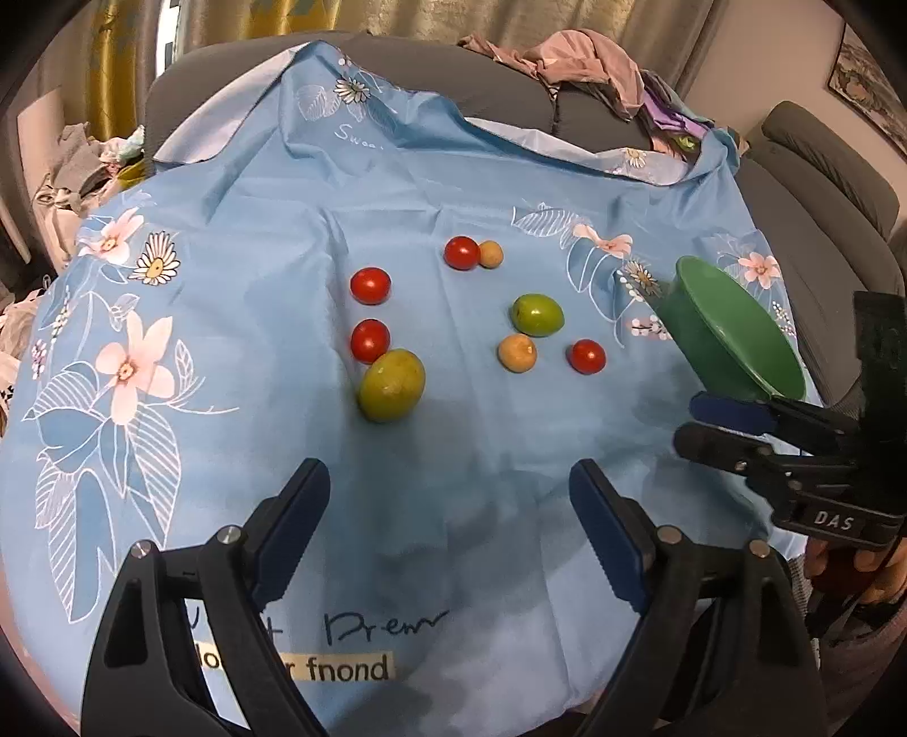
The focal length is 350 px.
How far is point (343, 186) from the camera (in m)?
0.319
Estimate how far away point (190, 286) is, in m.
0.214
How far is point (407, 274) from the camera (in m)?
0.285
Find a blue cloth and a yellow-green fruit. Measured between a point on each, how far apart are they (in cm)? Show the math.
Blue cloth: at (190, 364), depth ~ 18.1 cm
Yellow-green fruit: at (391, 387), depth ~ 18.3 cm
Offset across the image ~ 14.1 cm
Depth offset = 18.3 - 18.1 = 0.2 cm
Distance = sqrt(offset across the image**2 + depth offset**2) = sqrt(14.1**2 + 0.2**2) = 14.1 cm
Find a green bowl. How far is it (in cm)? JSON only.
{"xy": [716, 349], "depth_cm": 22.7}
